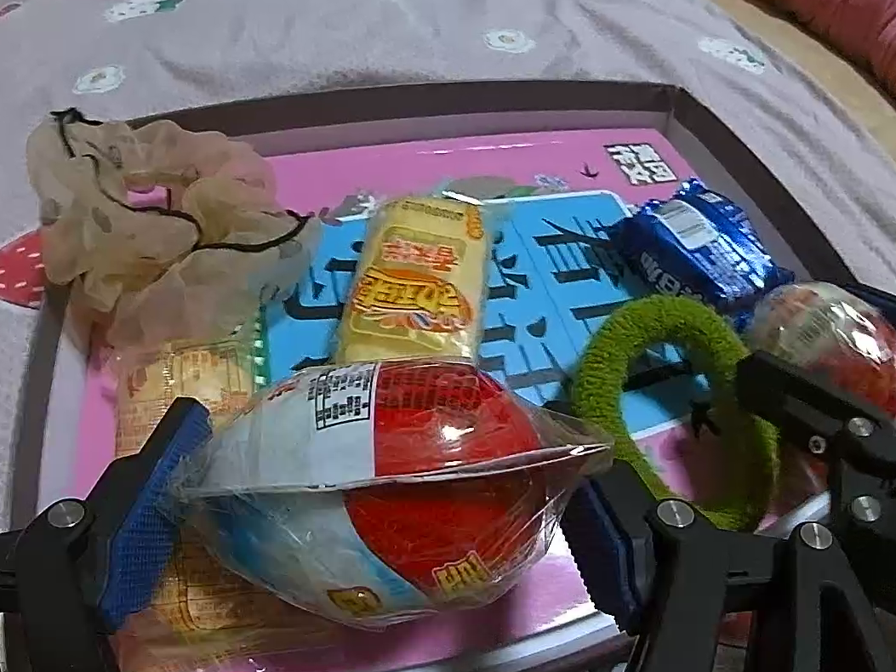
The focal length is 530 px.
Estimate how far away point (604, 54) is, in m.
0.32
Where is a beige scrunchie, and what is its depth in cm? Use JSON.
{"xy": [145, 221], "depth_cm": 15.6}
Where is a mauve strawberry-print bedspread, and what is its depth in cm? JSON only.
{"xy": [384, 25], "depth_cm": 33.7}
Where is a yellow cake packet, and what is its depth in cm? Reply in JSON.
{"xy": [413, 281], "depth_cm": 15.2}
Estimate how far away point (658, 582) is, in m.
0.06
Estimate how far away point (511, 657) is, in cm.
9.4
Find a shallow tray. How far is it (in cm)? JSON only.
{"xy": [26, 451], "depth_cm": 11.7}
